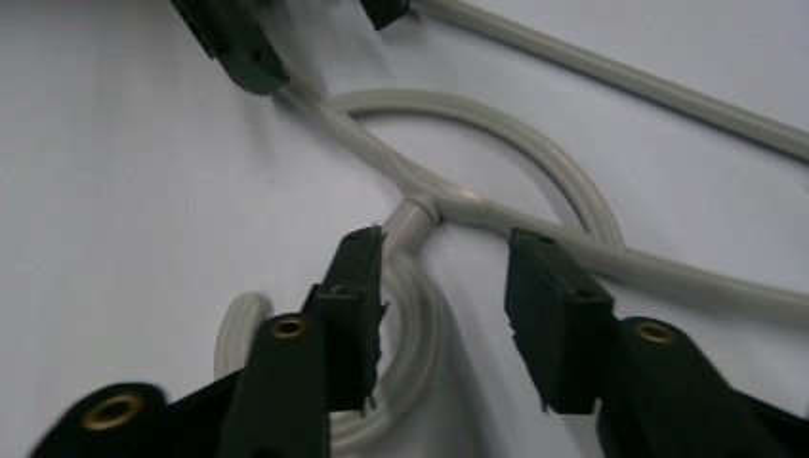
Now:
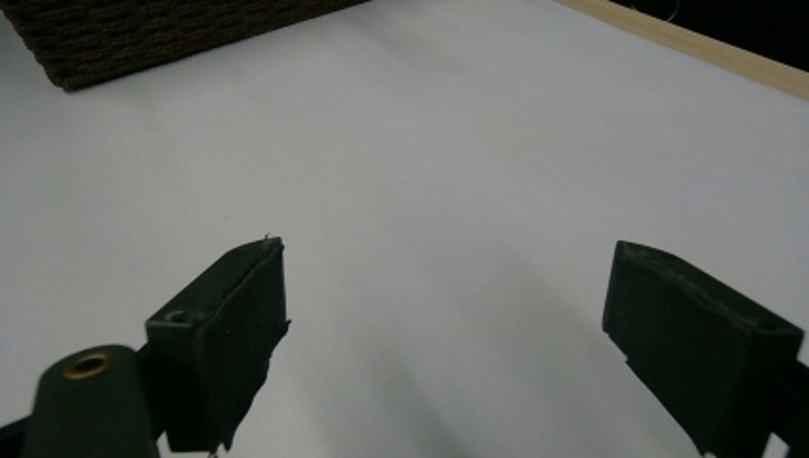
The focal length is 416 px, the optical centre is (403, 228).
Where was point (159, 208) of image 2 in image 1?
[187, 145]
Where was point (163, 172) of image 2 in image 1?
[206, 89]
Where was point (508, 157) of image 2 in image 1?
[734, 182]
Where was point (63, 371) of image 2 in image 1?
on the gripper
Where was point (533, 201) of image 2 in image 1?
[775, 280]
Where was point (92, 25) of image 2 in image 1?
out of view
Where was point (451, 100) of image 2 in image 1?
[646, 59]
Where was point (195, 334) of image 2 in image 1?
on the gripper
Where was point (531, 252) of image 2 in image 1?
[763, 388]
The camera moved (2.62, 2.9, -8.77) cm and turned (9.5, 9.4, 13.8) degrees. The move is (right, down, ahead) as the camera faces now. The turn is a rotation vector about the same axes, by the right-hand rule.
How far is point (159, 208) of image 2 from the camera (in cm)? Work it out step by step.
Same point in image 1: (187, 145)
Lens distortion: small
Without the rotation = (187, 145) rotated by (-9.5, -9.4, -13.8) degrees = (87, 277)
Shift in x = 87 − 159 = -72 px
Pixels from centre = 87 − 403 = -316 px
Depth = (focal length × move right − pixels from centre × move ahead) / shift = (416 × 2.62 − (-316) × (-8.77)) / (-72) = (1089.92 − 2771.32) / (-72) = -1681.4 / (-72) = 23.4 cm
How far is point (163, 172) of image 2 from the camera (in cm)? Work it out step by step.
Same point in image 1: (206, 89)
Lens distortion: small
Without the rotation = (206, 89) rotated by (-9.5, -9.4, -13.8) degrees = (101, 214)
Shift in x = 101 − 163 = -62 px
Pixels from centre = 101 − 403 = -302 px
Depth = (focal length × move right − pixels from centre × move ahead) / shift = (416 × 2.62 − (-302) × (-8.77)) / (-62) = (1089.92 − 2648.54) / (-62) = -1558.62 / (-62) = 25.1 cm
